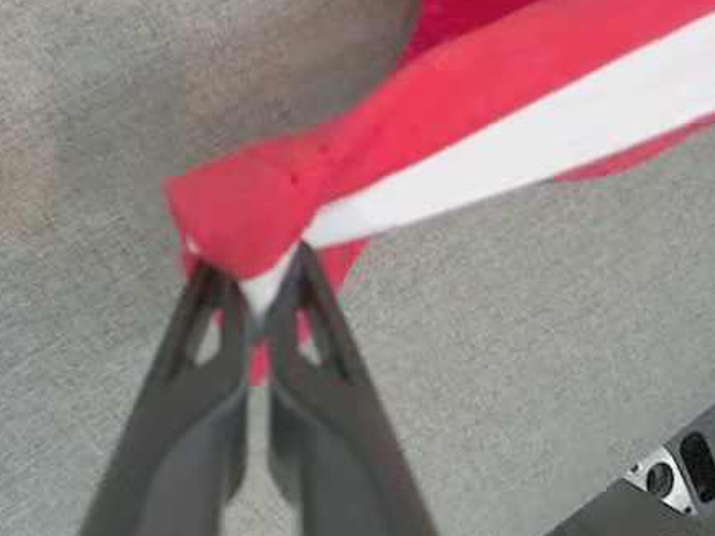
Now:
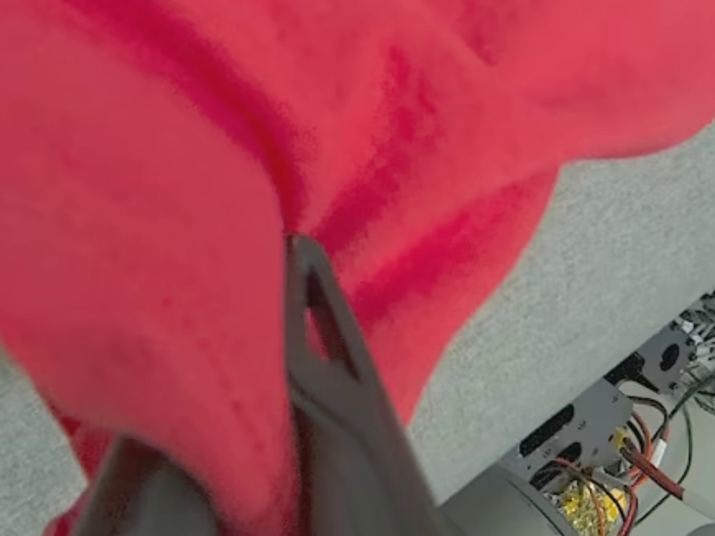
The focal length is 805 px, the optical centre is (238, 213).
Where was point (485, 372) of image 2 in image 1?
[608, 340]
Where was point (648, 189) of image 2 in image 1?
out of view
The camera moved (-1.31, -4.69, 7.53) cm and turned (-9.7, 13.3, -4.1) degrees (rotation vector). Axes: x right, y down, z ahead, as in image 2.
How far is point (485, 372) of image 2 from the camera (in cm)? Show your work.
Same point in image 1: (608, 340)
Lens distortion: small
Corrected for the turn = (608, 340) rotated by (9.7, -13.3, 4.1) degrees = (392, 216)
Disparity in y = 216 - 372 = -156 px
Pixels from centre = 216 - 213 = 3 px
Depth = (focal length · move down - pixels from centre · move ahead) / disparity = (805 · (-4.69) - 3 · 7.53) / (-156) = (-3775.45 - 22.59) / (-156) = -3798.04 / (-156) = 24.3 cm
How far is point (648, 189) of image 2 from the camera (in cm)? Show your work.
Same point in image 1: out of view, so can't triangulate
Depth by eye ≈ 25.2 cm
